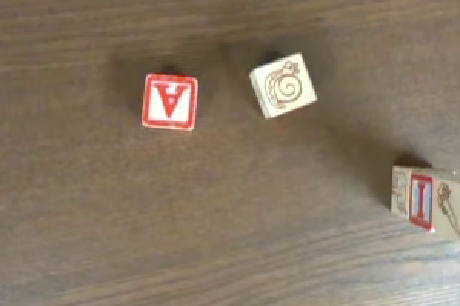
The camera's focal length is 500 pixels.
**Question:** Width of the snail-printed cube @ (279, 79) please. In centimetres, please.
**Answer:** The snail-printed cube @ (279, 79): about 3.2 centimeters.

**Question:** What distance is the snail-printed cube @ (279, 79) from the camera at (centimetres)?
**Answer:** Estimated at 29.5 centimeters.

